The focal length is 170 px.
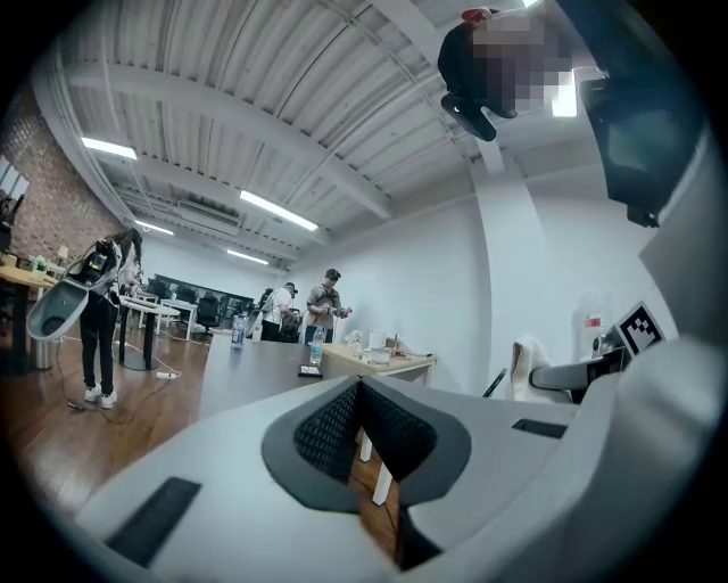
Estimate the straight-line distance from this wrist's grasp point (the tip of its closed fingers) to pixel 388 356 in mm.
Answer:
1279

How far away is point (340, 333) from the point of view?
3.045 m

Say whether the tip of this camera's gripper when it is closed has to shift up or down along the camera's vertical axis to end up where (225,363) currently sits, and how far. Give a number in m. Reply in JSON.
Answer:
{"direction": "down", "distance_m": 0.284}

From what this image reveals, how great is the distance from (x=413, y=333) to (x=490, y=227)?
150.4 centimetres

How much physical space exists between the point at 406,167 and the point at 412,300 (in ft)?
6.018

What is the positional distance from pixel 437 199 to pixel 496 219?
3.104ft

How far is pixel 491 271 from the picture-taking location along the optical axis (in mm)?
1407

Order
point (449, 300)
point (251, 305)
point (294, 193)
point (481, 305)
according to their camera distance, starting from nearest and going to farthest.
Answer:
point (481, 305) < point (449, 300) < point (294, 193) < point (251, 305)

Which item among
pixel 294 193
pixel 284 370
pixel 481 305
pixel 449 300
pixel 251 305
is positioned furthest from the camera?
pixel 251 305

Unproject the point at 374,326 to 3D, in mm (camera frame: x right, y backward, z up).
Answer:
(182, -2549, -556)

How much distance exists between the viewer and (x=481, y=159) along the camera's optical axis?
1.608m

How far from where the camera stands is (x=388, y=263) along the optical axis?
2.625 meters

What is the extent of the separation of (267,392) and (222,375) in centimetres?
21.2

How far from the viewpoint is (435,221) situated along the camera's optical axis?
2.181 metres

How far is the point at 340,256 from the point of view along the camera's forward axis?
11.760ft

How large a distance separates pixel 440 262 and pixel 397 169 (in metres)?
1.441

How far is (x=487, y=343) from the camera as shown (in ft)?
4.811

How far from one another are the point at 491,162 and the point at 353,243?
2.631 m

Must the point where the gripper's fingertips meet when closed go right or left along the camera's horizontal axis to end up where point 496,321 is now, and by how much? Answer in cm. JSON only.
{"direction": "right", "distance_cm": 118.3}

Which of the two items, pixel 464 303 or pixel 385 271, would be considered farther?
pixel 385 271

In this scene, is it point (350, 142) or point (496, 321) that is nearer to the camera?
point (496, 321)

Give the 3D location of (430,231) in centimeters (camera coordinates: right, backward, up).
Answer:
(93.1, -220.3, 79.5)

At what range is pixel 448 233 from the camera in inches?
79.21

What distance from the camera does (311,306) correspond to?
7.616ft

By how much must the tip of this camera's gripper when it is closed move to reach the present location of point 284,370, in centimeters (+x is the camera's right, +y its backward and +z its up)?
(-38.0, -62.5, -33.5)

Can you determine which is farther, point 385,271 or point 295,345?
point 385,271

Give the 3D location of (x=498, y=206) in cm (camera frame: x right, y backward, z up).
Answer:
(144.2, -143.5, 87.9)
